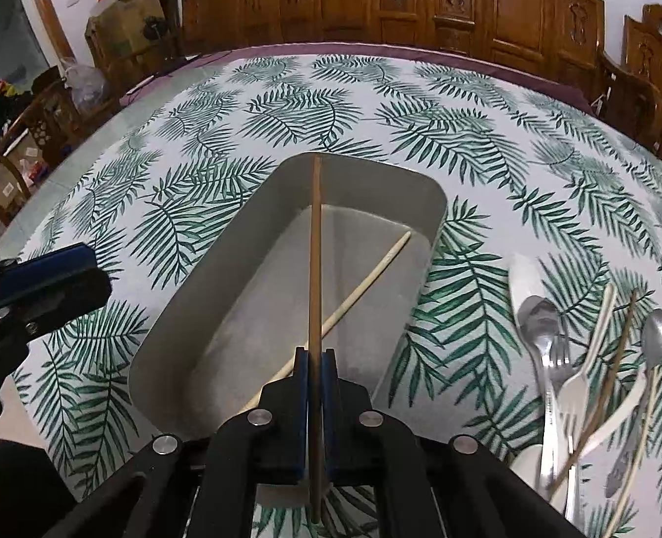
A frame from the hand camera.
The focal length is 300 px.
**Question:** Find the distance between the tray at (218, 267) and the camera. [inches] Round it. Say it as you would aloud.
**Answer:** Seven inches

**Question:** The pale chopstick at (366, 282) vs the brown chopstick at (315, 247): is the first one nearer the camera? Reply YES or NO.
**Answer:** NO

**Question:** Who is nearer to the camera, point (365, 137) or point (197, 45)?
**Answer:** Point (365, 137)

**Question:** which one is more distant point (221, 42) or point (210, 91)
**Answer:** Point (221, 42)

**Question:** By how much does the camera's distance to point (315, 148) exceed its distance to point (503, 226)? [inches] Round it. Say it as you would aloud.
**Answer:** Three inches

**Question:** Say the depth of point (305, 194). [inches] Round it. Say it as you would aloud.
**Answer:** Ten inches

**Question:** How long would a straight line from the tray at (218, 267) to the pale chopstick at (366, 282) be? [inches] Round it. Say it as you would aloud.
**Answer:** Four inches

**Question:** how far is the brown chopstick at (315, 247) from point (305, 194) in real life
[inches] Round it. Say it as you would aloud.
**Answer:** Four inches

